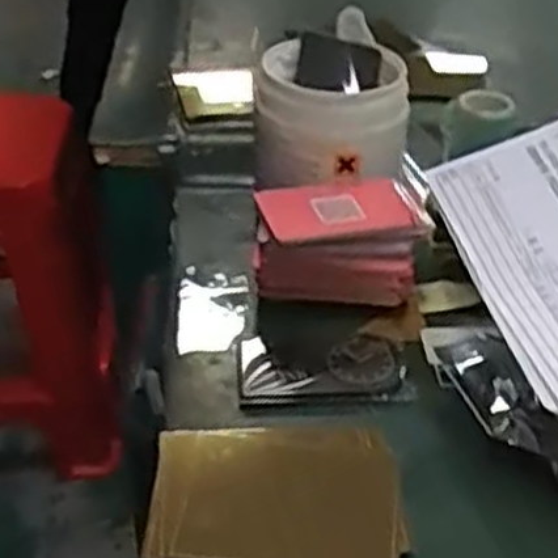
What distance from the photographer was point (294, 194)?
570 mm

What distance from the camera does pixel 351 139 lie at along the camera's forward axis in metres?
0.576

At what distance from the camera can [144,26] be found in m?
0.910

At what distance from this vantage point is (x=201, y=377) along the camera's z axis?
1.693 ft

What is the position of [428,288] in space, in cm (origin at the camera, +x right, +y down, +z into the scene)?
(9.1, 0.6, 58.4)

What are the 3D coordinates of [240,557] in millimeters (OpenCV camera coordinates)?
(-16, 119, 411)

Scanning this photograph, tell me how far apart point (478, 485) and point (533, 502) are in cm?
2.6

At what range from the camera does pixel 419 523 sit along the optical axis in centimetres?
42.6

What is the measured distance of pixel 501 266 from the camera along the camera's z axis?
0.514 meters

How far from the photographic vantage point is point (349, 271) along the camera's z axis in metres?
0.550

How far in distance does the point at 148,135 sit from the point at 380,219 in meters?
0.222

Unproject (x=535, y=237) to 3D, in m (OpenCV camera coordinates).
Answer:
(0.138, -0.022, 0.521)

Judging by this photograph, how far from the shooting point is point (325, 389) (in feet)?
1.651

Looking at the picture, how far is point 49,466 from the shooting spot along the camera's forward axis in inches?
60.75
